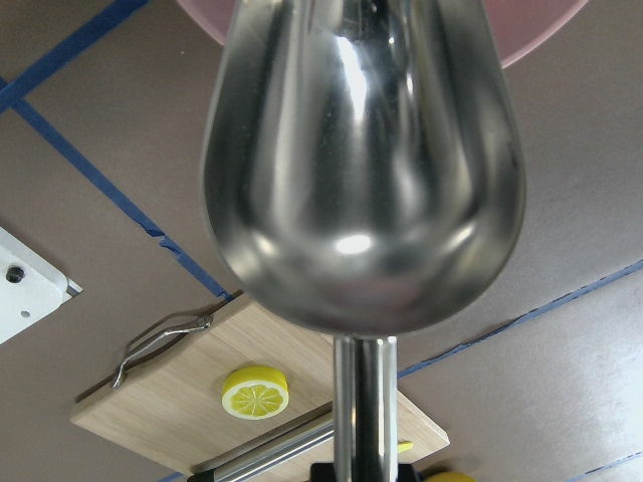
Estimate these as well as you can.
Operator: I'd like the distance from the camera to the spot at 90,199.
Robot: 0.32 m.
Operator: Camera distance of the spot at 186,163?
Robot: 0.31 m, roughly.
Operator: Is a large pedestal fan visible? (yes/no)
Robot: no
Operator: Locate the scoop and estimate the distance from the camera (m).
Robot: 362,171, 0.09 m
